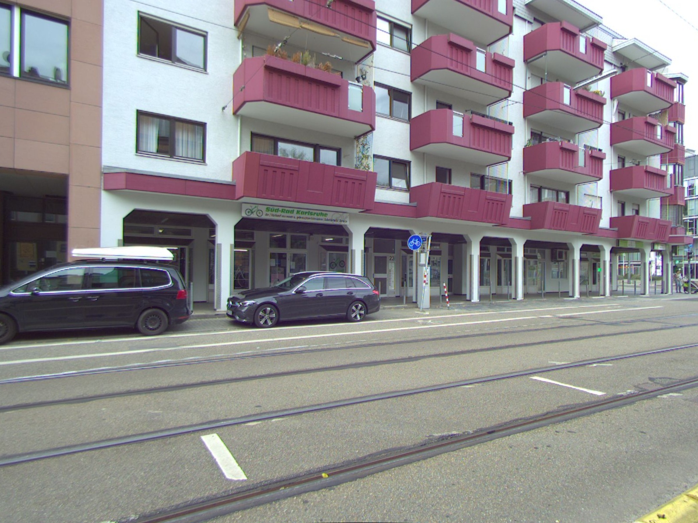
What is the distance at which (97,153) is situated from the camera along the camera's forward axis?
1210cm

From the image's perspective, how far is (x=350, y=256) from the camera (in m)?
16.4

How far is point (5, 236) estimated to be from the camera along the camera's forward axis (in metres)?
15.1

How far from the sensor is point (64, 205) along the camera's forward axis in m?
11.7

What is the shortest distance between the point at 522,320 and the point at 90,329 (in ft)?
37.3

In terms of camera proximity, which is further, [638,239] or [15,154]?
[638,239]

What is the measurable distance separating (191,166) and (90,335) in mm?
5704

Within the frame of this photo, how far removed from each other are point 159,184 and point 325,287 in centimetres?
550

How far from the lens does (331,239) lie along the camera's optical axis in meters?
24.4

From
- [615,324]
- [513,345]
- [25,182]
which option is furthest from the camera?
[25,182]

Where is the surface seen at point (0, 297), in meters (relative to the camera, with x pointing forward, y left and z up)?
(9.10, 7.16, -0.72)

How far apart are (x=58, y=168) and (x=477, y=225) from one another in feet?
52.6

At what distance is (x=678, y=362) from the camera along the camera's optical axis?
655 centimetres

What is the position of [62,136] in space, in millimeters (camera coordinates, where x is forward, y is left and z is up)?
(11695, 7590, 3190)

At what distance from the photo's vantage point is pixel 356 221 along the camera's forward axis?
16466mm

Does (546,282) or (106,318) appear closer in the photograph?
(106,318)

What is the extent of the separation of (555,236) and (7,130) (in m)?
23.3

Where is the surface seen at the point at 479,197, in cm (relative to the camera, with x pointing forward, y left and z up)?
(1799, -552, 262)

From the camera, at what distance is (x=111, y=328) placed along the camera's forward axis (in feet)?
35.1

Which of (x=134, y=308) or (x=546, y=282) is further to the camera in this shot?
(x=546, y=282)

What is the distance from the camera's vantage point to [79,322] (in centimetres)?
980

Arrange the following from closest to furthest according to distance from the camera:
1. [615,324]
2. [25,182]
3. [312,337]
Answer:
[312,337] < [615,324] < [25,182]

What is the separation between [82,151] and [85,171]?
0.53 m
